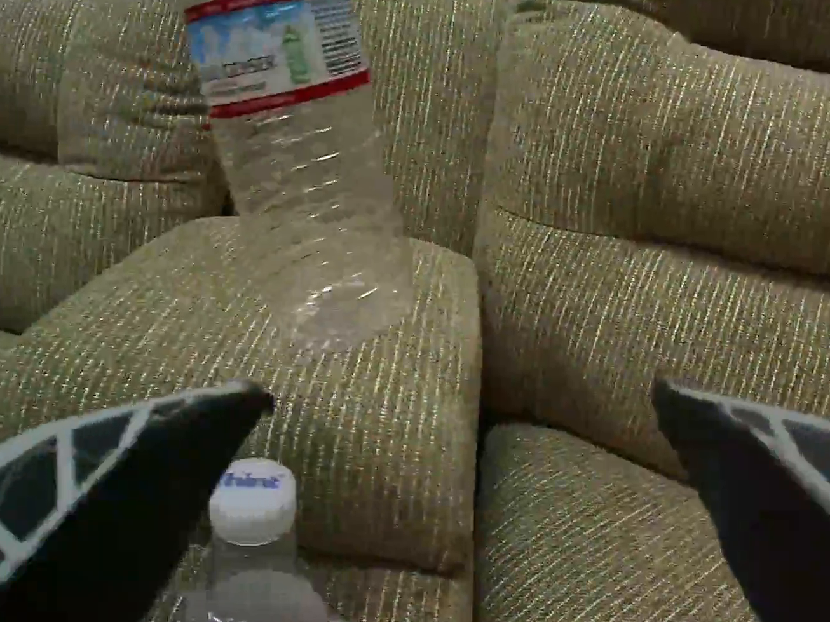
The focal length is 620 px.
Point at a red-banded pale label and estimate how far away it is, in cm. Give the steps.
Position in the image: (286, 45)
Edge pixels: (196, 64), (359, 31)
Size in pixels = √((359 − 196)² + (64 − 31)²) = 166 px
Real size ≈ 5.9 cm
Distance from the camera = focal length × real size / size in pixels = 620 × 5.9 / 166 = 22.0 cm
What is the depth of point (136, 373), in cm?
36.1
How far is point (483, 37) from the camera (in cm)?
72.9
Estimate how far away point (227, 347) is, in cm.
39.0
